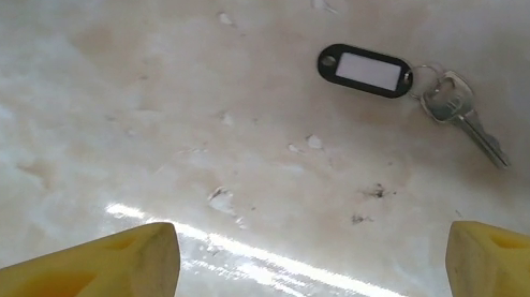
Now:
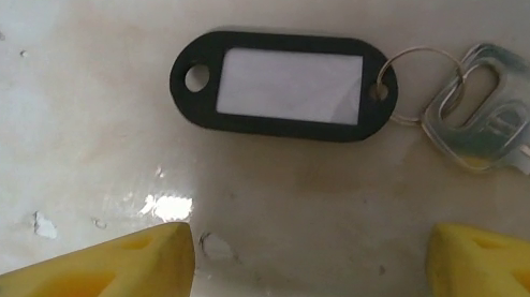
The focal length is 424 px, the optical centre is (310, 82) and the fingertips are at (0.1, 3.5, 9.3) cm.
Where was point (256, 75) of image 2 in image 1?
[355, 64]
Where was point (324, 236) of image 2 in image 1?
[367, 143]
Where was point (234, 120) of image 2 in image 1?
[343, 80]
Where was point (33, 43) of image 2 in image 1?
[249, 32]
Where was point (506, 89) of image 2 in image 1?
[456, 90]
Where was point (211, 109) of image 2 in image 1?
[333, 74]
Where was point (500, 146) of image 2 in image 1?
[450, 113]
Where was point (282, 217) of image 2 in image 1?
[350, 131]
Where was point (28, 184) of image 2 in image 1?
[226, 96]
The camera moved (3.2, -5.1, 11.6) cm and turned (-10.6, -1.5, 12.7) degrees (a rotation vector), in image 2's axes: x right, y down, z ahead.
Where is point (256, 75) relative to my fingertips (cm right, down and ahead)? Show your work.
In image 1: (355, 64)
Lens distortion: small
With the camera's turn undone = (355, 64) rotated by (10.6, 1.5, -12.7) degrees = (354, -27)
Parallax in y = -27 - 75 = -102 px
Pixels from centre = -27 - 82 = -109 px
Depth = (focal length * move down - pixels from centre * move ahead) / parallax = (424 * (-5.1) - (-109) * 11.6) / (-102) = (-2162.4 - (-1264.4)) / (-102) = -898 / (-102) = 8.8 cm
Right of the camera = (x - centre x) * depth / focal length = (256 - 310) * 8.8 / 424 = -1.1 cm
Down from the camera = (y - centre y) * depth / focal length = (75 - 82) * 8.8 / 424 = -0.1 cm
From the fingertips = (right, down, depth) - fingertips = (-1.1, -0.1, 8.8) - (0.1, 3.5, 9.3) = (-1.2, -3.6, -0.5) cm
Between the fingers? no
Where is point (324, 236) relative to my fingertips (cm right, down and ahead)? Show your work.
In image 1: (367, 143)
Lens distortion: small
With the camera's turn undone = (367, 143) rotated by (10.6, 1.5, -12.7) degrees = (381, 50)
Parallax in y = 50 - 236 = -186 px
Pixels from centre = 50 - 82 = -32 px
Depth = (focal length * move down - pixels from centre * move ahead) / parallax = (424 * (-5.1) - (-32) * 11.6) / (-186) = (-2162.4 - (-371.2)) / (-186) = -1791.2 / (-186) = 9.6 cm
Right of the camera = (x - centre x) * depth / focal length = (324 - 310) * 9.6 / 424 = 0.3 cm
Down from the camera = (y - centre y) * depth / focal length = (236 - 82) * 9.6 / 424 = 3.5 cm
From the fingertips = (right, down, depth) - fingertips = (0.3, 3.5, 9.6) - (0.1, 3.5, 9.3) = (0.2, 0.0, 0.3) cm
Between the fingers? yes
